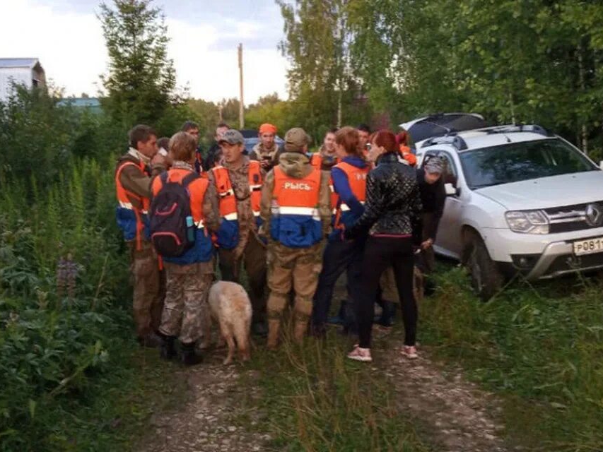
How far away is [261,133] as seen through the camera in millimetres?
7636

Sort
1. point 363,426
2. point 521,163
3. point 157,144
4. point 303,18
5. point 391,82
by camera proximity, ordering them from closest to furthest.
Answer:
point 363,426 < point 157,144 < point 521,163 < point 391,82 < point 303,18

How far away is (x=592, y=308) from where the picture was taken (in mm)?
6768

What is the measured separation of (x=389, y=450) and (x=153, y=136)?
11.7 ft

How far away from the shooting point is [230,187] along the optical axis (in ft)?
21.7

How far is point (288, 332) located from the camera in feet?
21.5

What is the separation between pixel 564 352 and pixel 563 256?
1672 millimetres

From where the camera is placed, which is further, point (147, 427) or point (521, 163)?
point (521, 163)

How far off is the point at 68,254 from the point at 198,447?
2.18 m

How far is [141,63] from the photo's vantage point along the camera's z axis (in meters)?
17.5

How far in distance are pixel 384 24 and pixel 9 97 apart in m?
21.9

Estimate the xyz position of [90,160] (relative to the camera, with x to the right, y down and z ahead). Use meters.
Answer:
(-3.66, -1.13, 12.77)

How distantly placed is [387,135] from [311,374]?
6.64 feet

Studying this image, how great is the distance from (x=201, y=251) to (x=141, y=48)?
12557 millimetres

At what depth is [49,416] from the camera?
4.61 metres

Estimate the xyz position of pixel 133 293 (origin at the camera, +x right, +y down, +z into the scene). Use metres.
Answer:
(-1.67, 0.67, 7.34)

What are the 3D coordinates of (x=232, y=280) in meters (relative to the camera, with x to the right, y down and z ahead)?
(-0.65, 0.52, 7.05)

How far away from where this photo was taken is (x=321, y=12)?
51180mm

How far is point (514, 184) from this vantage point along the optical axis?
8182mm

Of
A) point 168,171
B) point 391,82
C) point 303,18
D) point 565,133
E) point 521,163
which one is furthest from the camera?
point 303,18

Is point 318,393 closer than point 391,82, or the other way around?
point 318,393

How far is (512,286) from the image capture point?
25.5ft

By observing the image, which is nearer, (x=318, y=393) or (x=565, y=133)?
(x=318, y=393)
